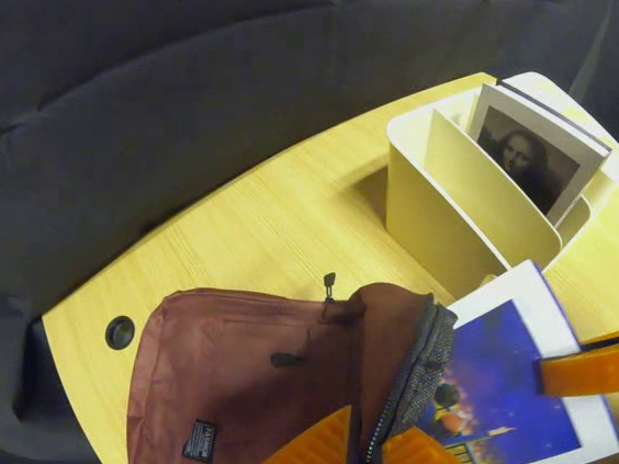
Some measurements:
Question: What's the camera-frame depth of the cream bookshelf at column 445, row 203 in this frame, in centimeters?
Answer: 31.9 cm

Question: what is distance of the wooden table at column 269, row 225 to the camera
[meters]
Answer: 0.524 m

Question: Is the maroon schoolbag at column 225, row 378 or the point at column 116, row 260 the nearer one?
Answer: the maroon schoolbag at column 225, row 378

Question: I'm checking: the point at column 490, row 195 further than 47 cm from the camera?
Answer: nope

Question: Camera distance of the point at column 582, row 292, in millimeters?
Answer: 393 mm

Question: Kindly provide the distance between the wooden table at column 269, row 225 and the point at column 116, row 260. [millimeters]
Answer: 262 mm

